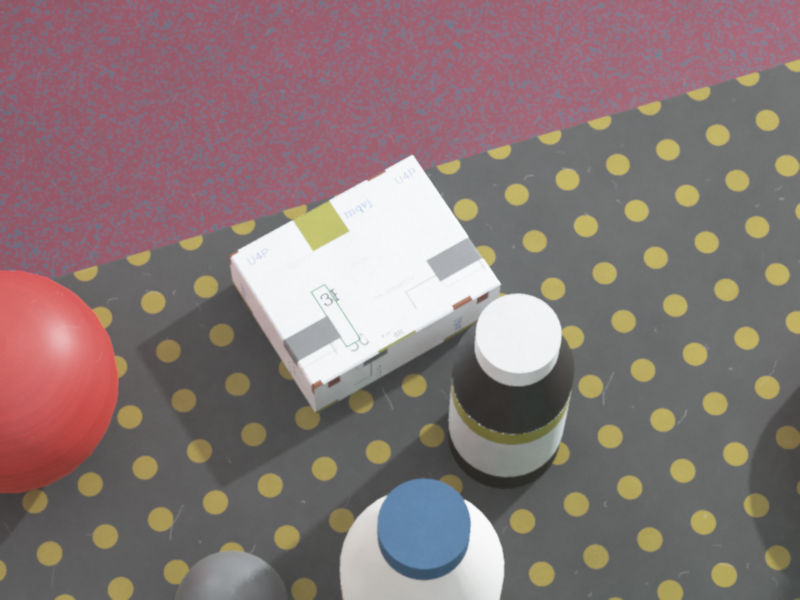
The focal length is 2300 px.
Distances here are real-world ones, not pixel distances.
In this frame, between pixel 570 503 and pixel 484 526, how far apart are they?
132mm

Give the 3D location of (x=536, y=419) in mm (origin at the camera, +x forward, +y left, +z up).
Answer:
(832, -49, -43)

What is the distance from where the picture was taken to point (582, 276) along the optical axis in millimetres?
936

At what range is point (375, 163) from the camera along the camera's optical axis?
5.664 ft

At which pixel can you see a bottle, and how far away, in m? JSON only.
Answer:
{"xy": [510, 393], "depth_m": 0.821}

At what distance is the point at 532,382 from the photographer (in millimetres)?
816

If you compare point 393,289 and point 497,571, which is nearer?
point 497,571

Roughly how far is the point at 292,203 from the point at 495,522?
2.762 feet

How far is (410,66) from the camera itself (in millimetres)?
1759

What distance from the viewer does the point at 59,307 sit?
0.855 m

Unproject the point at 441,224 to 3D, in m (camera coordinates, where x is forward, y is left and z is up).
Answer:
(0.913, -0.016, 0.030)

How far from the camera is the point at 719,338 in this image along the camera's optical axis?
92.5 centimetres

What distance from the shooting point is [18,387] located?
836 mm

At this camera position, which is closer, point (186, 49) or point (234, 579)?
point (234, 579)

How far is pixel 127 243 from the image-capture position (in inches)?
66.91

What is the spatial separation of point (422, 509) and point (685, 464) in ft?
0.661

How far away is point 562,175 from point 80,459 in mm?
235

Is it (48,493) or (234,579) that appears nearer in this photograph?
(234,579)
